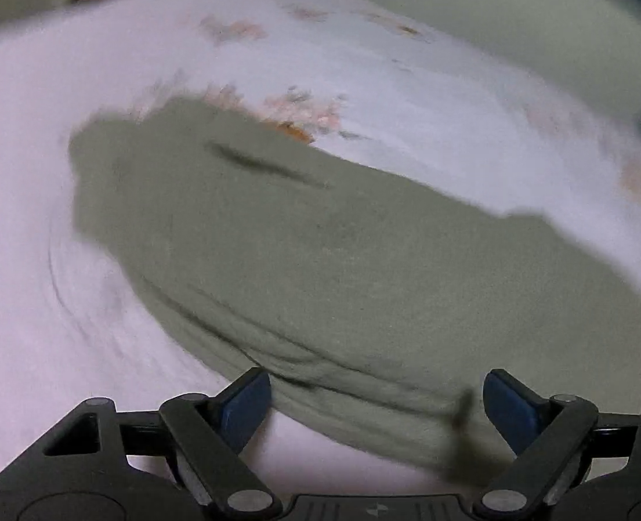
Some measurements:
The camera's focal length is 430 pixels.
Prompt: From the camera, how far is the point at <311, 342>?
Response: 7 in

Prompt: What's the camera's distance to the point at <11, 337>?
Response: 5 in

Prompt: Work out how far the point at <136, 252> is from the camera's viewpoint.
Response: 8 in

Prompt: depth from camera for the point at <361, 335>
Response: 7 in

